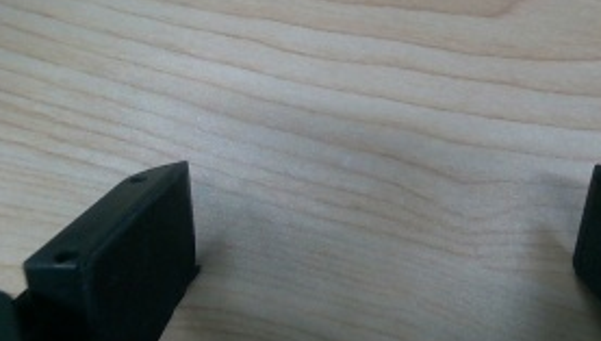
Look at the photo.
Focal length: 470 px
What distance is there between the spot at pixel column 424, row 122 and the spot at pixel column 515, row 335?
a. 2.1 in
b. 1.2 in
a. 2.1 in

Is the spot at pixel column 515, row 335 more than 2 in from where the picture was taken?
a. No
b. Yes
b. Yes

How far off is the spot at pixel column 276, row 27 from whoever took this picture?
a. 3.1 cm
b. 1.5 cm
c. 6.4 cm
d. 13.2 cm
d. 13.2 cm

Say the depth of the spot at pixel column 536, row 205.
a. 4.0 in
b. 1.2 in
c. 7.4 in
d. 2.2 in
a. 4.0 in

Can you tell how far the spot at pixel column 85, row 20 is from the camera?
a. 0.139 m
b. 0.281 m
a. 0.139 m

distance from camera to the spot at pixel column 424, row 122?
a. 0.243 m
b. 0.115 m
b. 0.115 m

